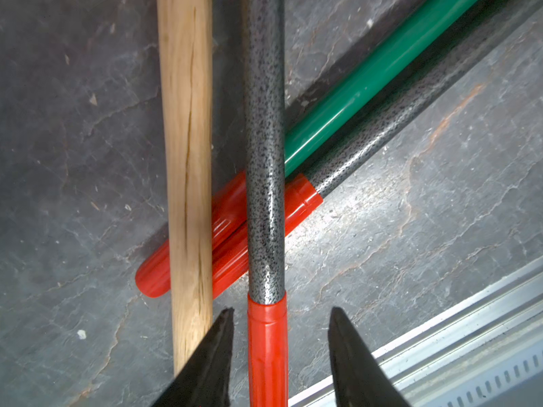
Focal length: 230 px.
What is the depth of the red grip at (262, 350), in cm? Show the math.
Actual span ≈ 2.4 cm
Edge pixels: (248, 351), (288, 350)
Span in pixels = √((288 - 248)² + (351 - 350)²) = 40 px
Distance from the camera = focal length × actual span / span in pixels = 230 × 2.4 / 40 = 13.8 cm
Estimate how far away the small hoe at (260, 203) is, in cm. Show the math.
Actual span ≈ 2.0 cm
Edge pixels: (247, 203), (284, 203)
Span in pixels = 284 - 247 = 37 px
Distance from the camera = focal length × actual span / span in pixels = 230 × 2.0 / 37 = 12.4 cm
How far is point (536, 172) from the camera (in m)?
0.19
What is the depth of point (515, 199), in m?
0.19
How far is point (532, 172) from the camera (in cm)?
19.0
